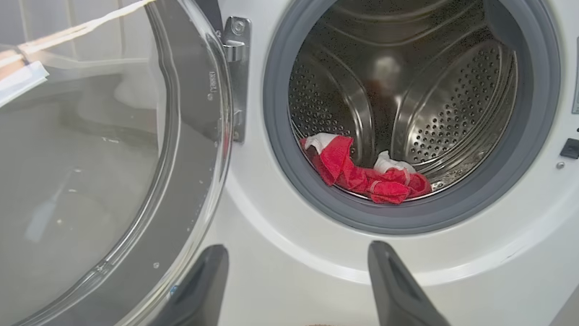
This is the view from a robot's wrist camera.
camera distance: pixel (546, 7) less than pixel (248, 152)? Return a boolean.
True
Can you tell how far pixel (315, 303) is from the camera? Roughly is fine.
20 in.
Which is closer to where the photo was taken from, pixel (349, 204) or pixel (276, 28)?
Pixel (276, 28).
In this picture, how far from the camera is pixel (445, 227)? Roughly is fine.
17 in.
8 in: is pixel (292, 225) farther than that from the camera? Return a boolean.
True
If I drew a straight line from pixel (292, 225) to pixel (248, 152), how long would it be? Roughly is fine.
4 in.
